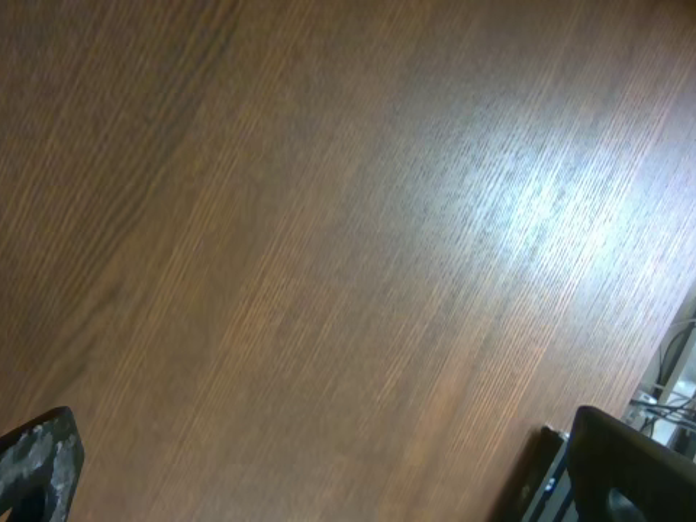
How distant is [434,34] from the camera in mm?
293

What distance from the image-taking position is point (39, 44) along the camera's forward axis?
24.3 cm

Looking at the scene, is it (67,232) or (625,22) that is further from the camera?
(625,22)

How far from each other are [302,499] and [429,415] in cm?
10.6

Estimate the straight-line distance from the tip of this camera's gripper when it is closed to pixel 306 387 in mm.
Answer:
222

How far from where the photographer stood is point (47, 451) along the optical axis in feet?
0.248

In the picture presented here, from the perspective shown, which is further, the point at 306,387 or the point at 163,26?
the point at 306,387

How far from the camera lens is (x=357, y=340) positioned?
31.3 cm

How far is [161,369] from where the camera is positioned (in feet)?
0.940

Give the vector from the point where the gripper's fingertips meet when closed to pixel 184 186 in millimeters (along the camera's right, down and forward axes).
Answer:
(-92, -78, 177)

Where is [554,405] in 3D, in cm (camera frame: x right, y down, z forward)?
(15.5, 10.9, 36.0)

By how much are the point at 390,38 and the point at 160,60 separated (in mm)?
136

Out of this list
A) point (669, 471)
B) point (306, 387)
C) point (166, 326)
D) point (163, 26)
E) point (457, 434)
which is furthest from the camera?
point (457, 434)

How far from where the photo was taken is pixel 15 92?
244 millimetres

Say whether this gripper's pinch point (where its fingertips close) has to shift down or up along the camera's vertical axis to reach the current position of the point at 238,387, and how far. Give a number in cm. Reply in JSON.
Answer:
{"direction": "down", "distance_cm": 4.7}

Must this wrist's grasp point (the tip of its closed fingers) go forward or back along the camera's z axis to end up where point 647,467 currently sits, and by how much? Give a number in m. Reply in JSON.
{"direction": "back", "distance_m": 0.025}

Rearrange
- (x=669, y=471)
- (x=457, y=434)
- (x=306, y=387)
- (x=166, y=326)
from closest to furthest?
(x=669, y=471) → (x=166, y=326) → (x=306, y=387) → (x=457, y=434)

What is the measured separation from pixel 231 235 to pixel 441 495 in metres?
0.243

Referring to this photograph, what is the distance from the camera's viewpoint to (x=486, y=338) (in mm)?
337

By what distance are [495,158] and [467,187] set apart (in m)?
0.027

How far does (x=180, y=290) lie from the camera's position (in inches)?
11.07

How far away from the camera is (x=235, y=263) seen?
286 mm

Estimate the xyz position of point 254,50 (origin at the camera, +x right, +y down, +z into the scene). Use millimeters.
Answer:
(-54, -122, 269)

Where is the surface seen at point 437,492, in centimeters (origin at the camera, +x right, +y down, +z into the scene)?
(6.5, 17.0, 34.8)

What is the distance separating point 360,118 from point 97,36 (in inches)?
6.06

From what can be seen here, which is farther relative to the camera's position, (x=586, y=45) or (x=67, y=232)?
(x=586, y=45)

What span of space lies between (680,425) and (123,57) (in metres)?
1.675
